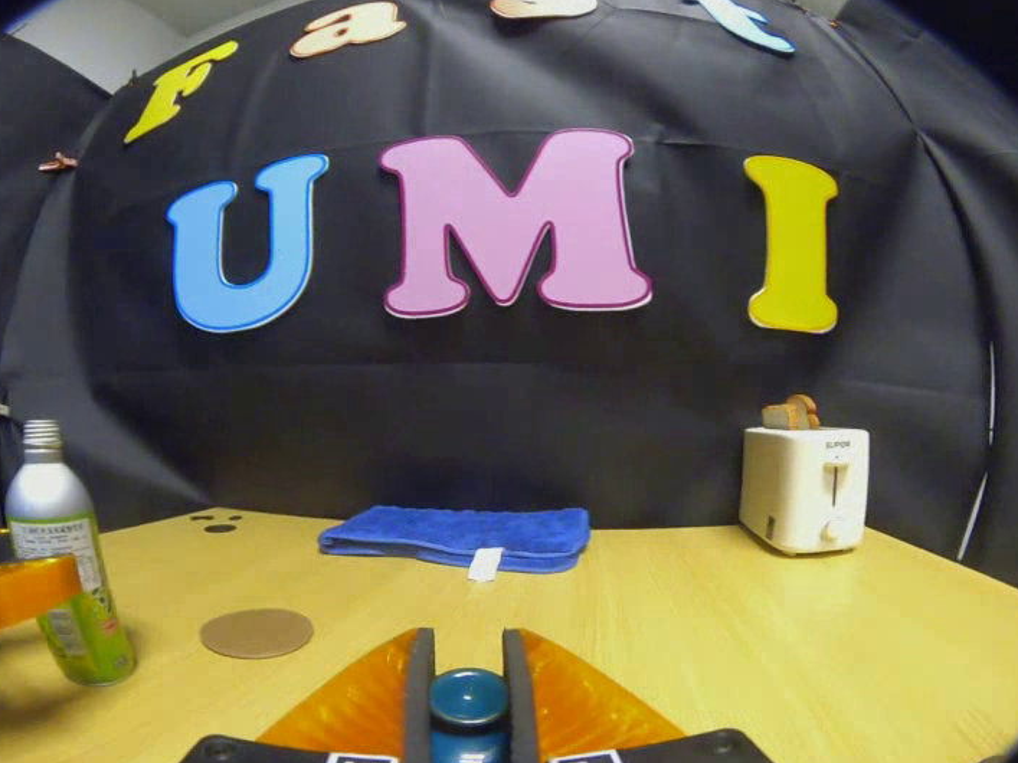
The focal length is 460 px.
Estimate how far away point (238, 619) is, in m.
0.358
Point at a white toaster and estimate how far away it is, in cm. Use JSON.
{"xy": [809, 488], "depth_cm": 44.3}
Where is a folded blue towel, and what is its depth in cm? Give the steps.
Pixel: (462, 537)
Endpoints: (318, 538), (588, 542)
Size in pixels = sqrt((588 - 318)^2 + (542 - 538)^2) = 270 px
Actual size ≈ 37.3 cm
Distance = focal length * actual size / size in pixels = 460 * 37.3 / 270 = 63.5 cm
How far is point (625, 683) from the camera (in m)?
0.262
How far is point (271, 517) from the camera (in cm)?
80.2
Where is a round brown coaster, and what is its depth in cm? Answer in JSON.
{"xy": [255, 632], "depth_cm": 33.6}
